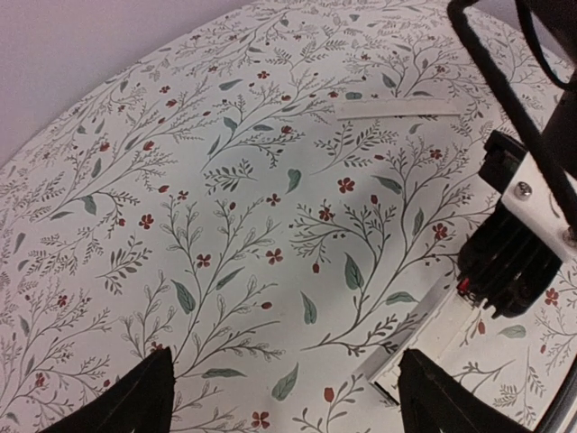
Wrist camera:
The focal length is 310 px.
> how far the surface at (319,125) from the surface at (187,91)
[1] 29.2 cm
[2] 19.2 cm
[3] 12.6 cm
2
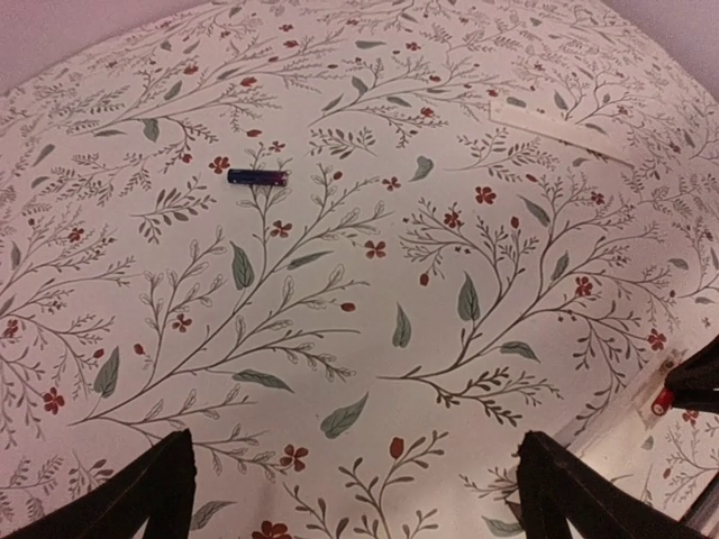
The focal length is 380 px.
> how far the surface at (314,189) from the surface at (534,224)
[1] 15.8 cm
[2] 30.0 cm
1
